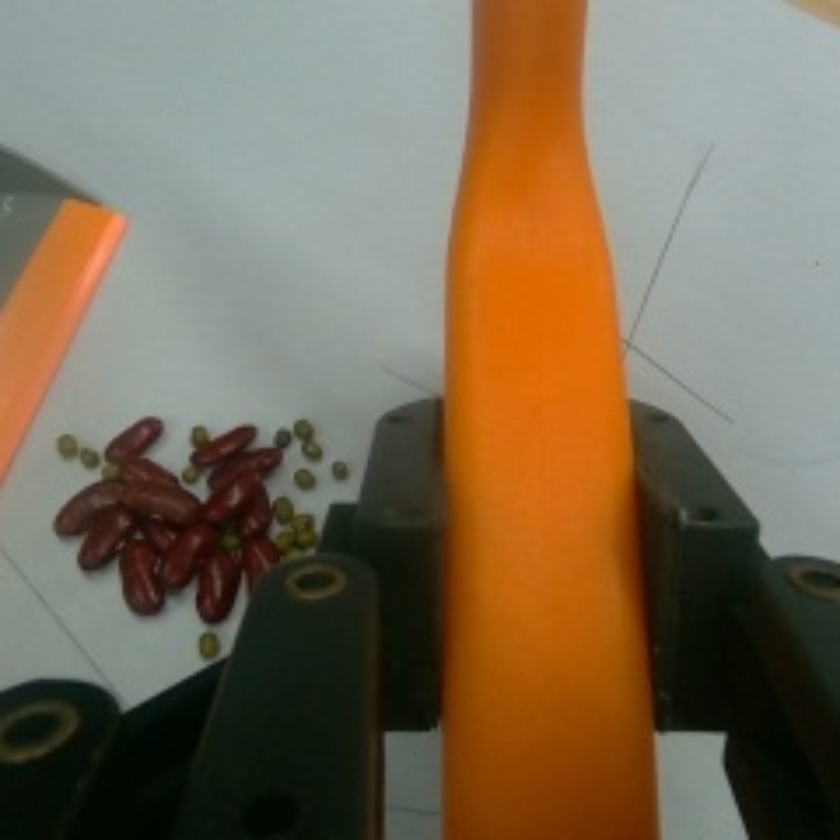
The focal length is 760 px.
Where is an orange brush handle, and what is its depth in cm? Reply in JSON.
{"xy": [551, 743], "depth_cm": 7.4}
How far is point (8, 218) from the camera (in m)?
0.212
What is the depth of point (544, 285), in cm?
10.3
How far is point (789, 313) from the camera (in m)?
0.203
